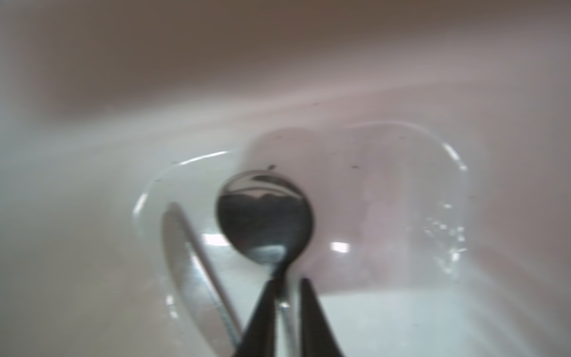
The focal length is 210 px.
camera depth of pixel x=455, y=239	83 mm
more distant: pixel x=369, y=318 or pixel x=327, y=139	pixel x=369, y=318
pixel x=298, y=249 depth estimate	85 mm
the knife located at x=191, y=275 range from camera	98 mm
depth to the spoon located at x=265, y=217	82 mm
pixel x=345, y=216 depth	82 mm
